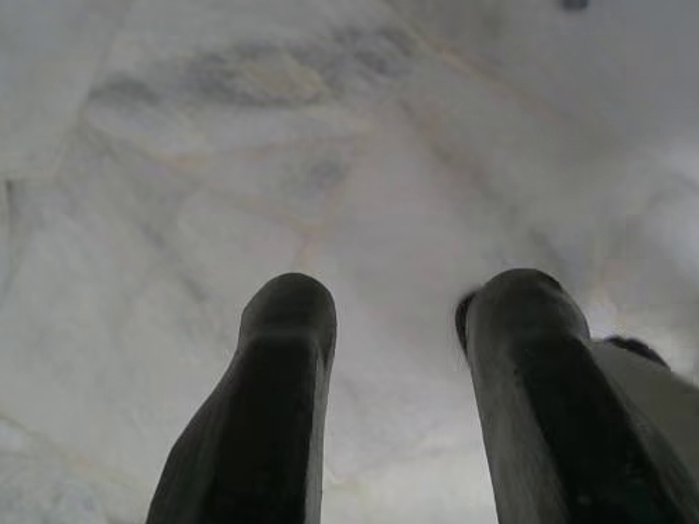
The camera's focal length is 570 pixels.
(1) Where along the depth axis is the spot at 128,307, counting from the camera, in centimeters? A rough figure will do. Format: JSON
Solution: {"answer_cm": 63}
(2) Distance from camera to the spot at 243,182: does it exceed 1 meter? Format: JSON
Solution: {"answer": false}
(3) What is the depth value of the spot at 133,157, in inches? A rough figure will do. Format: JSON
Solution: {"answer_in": 24}
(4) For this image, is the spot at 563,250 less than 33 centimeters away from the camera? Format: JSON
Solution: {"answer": false}
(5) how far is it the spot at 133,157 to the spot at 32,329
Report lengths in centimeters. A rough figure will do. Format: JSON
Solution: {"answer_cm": 23}
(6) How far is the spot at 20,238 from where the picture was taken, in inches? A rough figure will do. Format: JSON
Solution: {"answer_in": 25}
